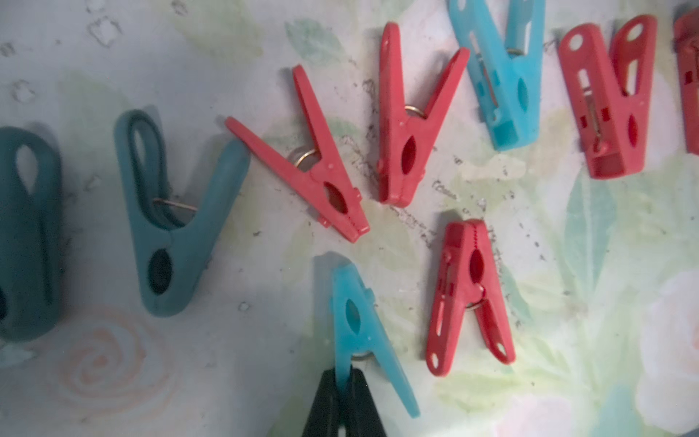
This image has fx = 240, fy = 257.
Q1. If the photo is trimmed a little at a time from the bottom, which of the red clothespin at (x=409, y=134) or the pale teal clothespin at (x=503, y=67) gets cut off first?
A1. The red clothespin.

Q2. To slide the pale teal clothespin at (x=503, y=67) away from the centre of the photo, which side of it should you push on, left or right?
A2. Left.

